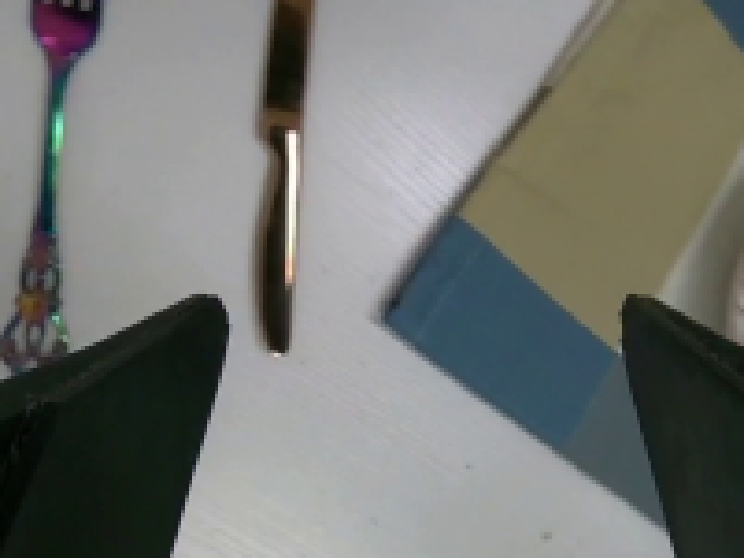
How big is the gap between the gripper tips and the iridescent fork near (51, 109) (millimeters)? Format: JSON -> {"result_mm": 214}
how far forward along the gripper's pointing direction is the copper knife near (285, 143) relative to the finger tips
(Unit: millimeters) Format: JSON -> {"result_mm": 148}
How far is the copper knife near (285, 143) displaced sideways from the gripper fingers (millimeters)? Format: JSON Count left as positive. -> {"left_mm": 70}
